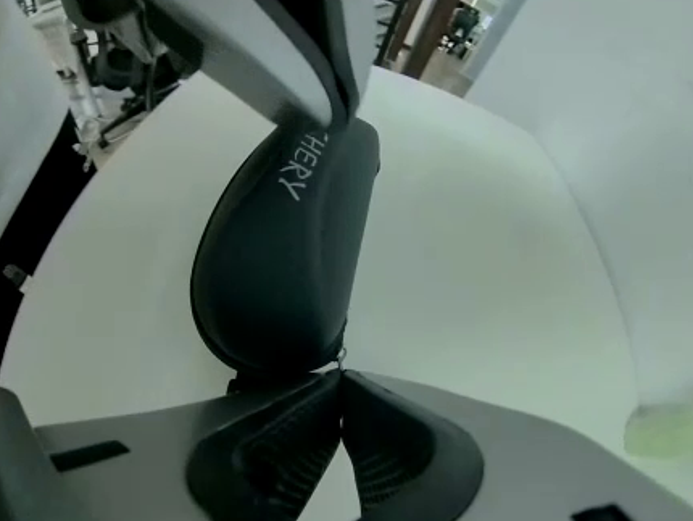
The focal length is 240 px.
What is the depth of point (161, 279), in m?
0.12
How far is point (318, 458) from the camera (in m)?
0.08
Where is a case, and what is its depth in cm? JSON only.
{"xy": [282, 250], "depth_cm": 9.9}
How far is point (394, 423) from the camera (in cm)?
7.1
